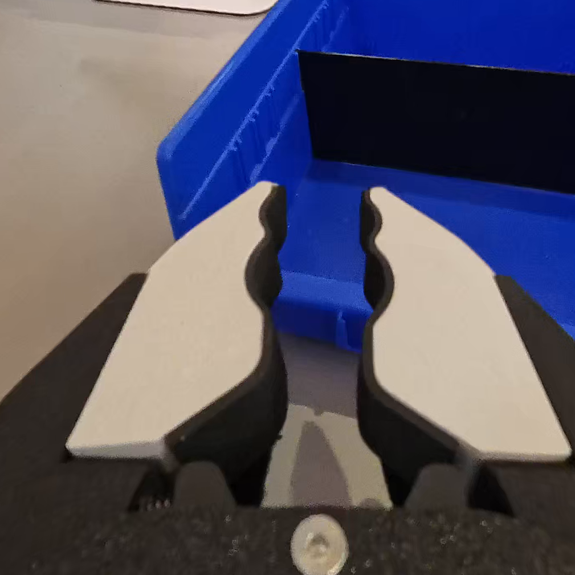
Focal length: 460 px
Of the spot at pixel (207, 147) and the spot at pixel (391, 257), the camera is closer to the spot at pixel (391, 257).
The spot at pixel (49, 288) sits 25.6 cm from the camera.
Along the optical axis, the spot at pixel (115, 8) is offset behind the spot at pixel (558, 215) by 23.1 cm.
